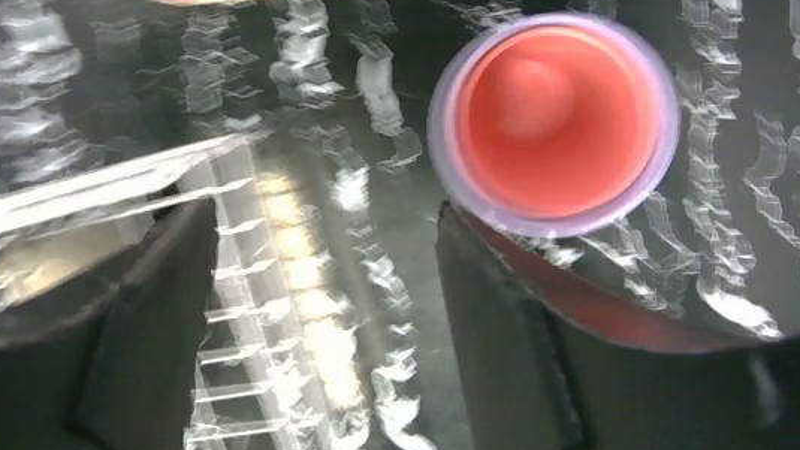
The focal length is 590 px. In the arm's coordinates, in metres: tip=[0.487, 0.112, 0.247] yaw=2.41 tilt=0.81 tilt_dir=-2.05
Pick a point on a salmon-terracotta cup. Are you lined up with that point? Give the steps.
Salmon-terracotta cup: at (555, 118)
Spot straight below the gripper: (421, 135)
Error right in the picture ≈ 0.079 m
Error up in the picture ≈ 0.012 m
Picture right, in the arm's axes = (cos(yaw), sin(yaw)) = (cos(2.41), sin(2.41)) = (-0.744, 0.668)
Picture up, in the arm's axes = (-sin(yaw), cos(yaw)) = (-0.668, -0.744)
Move = error right * picture right + error up * picture up = 0.079 * (-0.744, 0.668) + 0.012 * (-0.668, -0.744) = (-0.067, 0.044) m
Goal = tip + move = (0.487, 0.112) + (-0.067, 0.044) = (0.420, 0.156) m
Distance to move = sqrt((-0.067)^2 + 0.044^2) = 0.080 m
Lined up (within 0.02 m)? 0.080 >= 0.02, so no
